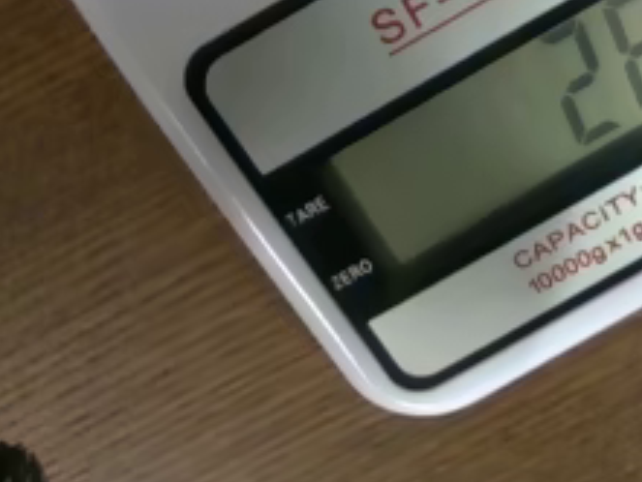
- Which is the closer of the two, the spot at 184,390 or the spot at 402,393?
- the spot at 402,393
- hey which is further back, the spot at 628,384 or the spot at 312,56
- the spot at 628,384
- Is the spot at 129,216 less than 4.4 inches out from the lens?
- no
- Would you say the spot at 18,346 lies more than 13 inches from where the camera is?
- no
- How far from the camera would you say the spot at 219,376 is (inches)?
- 6.0 inches
